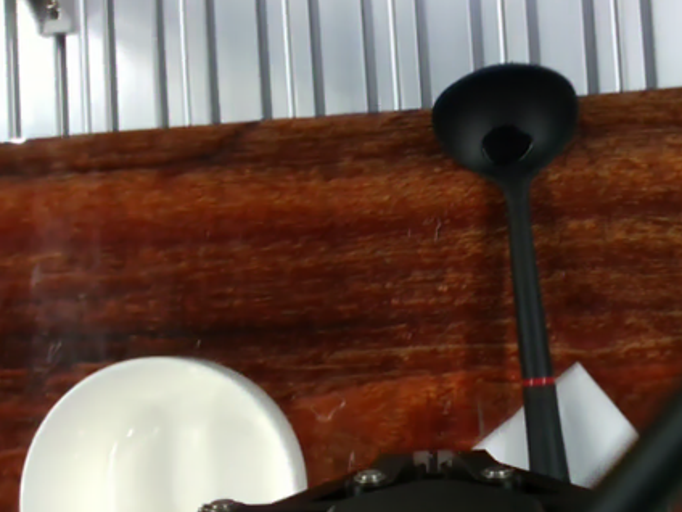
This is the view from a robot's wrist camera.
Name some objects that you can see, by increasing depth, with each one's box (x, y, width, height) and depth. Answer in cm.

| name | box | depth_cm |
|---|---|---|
| white paper piece | [475, 364, 162, 122] | 48.4 |
| black ladle | [433, 64, 144, 417] | 50.4 |

